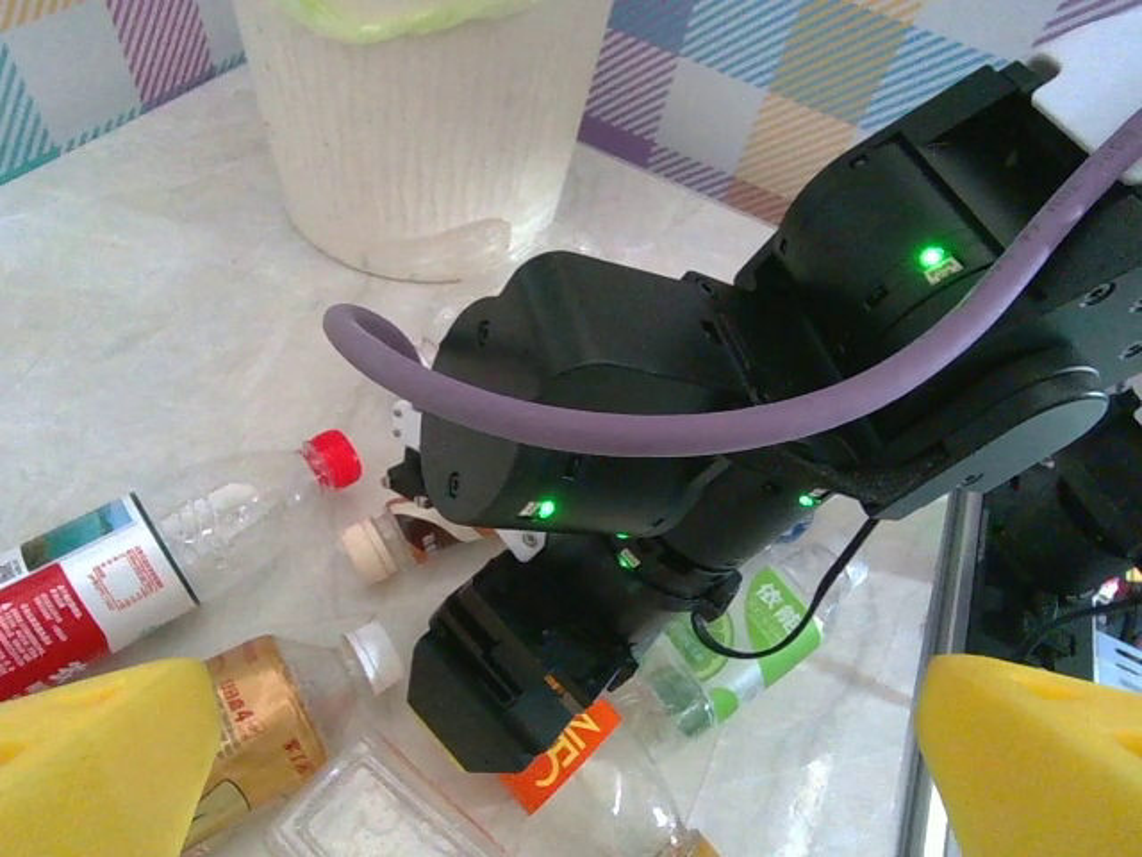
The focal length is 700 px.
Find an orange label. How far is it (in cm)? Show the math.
Pixel: (575, 759)
Endpoints: (514, 797), (619, 714)
Size in the image = √((619 - 514)² + (797 - 714)²) = 134 px
Physical size ≈ 5.6 cm
Distance from the camera = focal length × physical size / size in the image = 700 × 5.6 / 134 = 29.3 cm
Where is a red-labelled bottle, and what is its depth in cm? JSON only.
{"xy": [90, 591], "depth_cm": 29.0}
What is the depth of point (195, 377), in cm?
43.6
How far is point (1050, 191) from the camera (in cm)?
15.2
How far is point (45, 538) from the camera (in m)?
0.303
